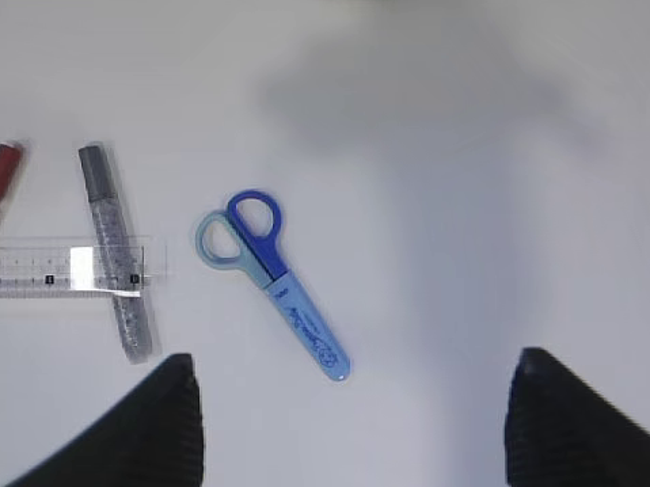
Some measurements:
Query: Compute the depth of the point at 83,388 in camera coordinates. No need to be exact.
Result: Approx. 16 in.
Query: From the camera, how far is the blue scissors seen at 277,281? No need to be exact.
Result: Approx. 15 in.
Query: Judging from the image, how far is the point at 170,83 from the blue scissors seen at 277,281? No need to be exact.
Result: Approx. 5 in.
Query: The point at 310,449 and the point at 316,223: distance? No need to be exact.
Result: Approx. 5 in.
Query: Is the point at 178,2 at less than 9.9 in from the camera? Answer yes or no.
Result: No.
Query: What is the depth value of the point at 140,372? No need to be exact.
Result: Approx. 16 in.
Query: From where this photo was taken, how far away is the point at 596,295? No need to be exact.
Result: Approx. 15 in.
